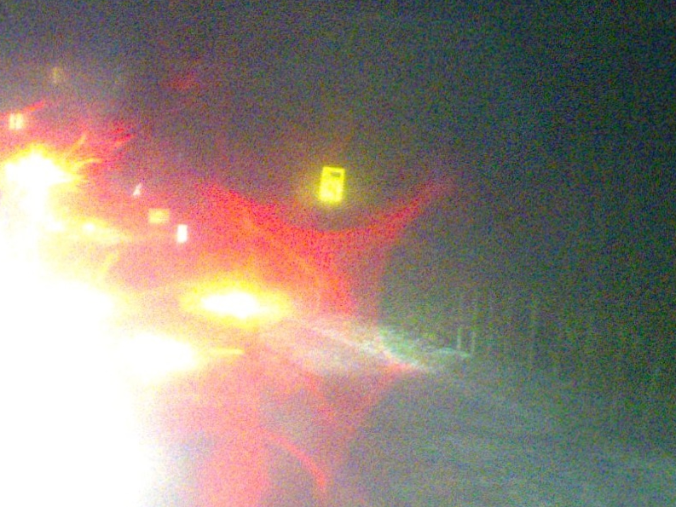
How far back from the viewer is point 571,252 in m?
41.7

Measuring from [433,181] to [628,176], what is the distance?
14323 millimetres

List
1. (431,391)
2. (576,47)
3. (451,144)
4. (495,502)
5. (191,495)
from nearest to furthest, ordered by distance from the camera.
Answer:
(495,502)
(191,495)
(431,391)
(576,47)
(451,144)

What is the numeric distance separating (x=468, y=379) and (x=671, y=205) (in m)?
14.2

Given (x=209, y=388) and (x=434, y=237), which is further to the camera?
(x=434, y=237)

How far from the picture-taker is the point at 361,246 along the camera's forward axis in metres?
55.5

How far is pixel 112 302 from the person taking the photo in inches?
959

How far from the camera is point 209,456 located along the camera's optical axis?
24.3 meters

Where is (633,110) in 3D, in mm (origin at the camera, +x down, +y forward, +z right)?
(-1999, 41391, 4171)

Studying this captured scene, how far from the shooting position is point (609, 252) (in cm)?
4170

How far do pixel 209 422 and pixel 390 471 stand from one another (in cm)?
516

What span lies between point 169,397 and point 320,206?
31319mm

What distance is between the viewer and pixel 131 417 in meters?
24.1

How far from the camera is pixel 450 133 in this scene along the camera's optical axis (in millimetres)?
55400

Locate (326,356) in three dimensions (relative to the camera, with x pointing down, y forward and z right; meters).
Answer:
(0.85, 24.28, -0.10)

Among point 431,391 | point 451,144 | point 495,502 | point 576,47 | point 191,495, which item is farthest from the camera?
point 451,144

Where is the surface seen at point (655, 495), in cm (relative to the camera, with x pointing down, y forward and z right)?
(146, 1786, 193)

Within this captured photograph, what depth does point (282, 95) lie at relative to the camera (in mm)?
55420

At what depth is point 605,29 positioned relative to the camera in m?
46.2

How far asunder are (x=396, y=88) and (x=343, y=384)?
103ft

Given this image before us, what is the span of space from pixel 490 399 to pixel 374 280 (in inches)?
1089

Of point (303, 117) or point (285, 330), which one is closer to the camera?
point (285, 330)
